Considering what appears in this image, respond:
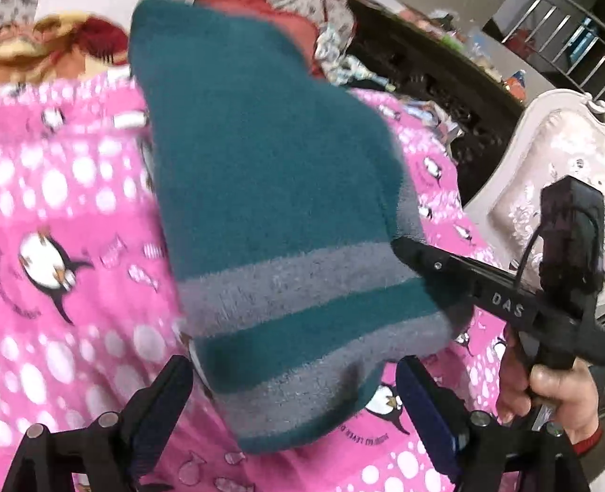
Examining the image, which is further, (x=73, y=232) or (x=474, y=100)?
(x=474, y=100)

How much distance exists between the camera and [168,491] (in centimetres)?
9.8

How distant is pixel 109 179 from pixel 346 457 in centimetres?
23.5

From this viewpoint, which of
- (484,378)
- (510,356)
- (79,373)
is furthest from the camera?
(484,378)

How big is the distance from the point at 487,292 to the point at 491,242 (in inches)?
22.32

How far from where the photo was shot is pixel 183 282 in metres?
0.147

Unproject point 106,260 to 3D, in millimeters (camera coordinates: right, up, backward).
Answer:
(-122, -6, -152)

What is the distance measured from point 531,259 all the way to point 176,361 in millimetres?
706

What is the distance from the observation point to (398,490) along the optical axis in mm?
143

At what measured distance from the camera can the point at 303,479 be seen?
0.432ft

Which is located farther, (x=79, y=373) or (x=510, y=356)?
(x=510, y=356)

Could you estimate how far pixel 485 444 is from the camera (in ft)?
0.171

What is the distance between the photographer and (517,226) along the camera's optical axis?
20.70 inches

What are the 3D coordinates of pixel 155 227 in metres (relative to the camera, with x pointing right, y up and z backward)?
(-0.094, 0.014, -0.169)

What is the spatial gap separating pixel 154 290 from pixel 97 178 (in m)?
0.082

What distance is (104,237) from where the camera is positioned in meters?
0.150

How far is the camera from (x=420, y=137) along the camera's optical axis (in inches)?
19.76

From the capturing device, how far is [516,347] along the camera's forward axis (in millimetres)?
158

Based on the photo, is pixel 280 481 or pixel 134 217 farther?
pixel 134 217

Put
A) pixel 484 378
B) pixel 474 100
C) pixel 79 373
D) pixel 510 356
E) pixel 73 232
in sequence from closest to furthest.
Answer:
pixel 79 373 → pixel 73 232 → pixel 510 356 → pixel 484 378 → pixel 474 100

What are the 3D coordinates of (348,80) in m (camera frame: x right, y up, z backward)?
(0.129, 0.468, -0.715)

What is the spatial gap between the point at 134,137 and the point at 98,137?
0.029 meters
